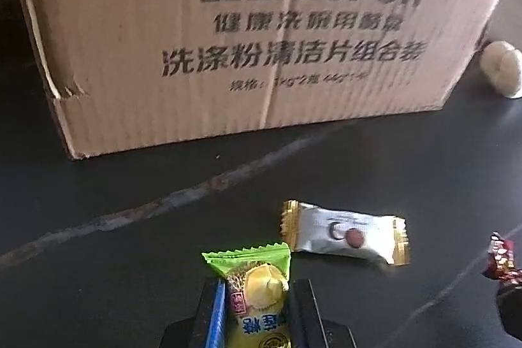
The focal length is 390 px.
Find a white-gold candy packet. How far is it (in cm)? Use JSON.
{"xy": [312, 229], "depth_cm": 16.8}
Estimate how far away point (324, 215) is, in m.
0.171
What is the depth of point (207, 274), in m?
0.159
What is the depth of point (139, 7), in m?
0.127
